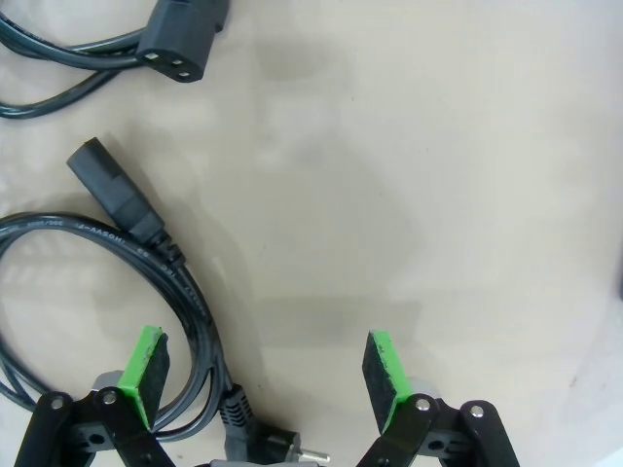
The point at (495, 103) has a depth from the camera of 5.3 inches.
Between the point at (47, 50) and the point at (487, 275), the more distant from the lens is the point at (487, 275).
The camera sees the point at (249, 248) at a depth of 5.7 inches.
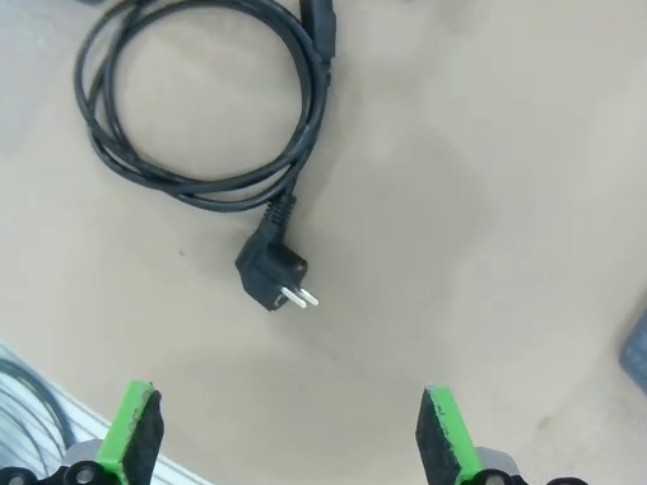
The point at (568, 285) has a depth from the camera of 11.0 inches.
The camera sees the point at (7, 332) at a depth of 12.6 inches.
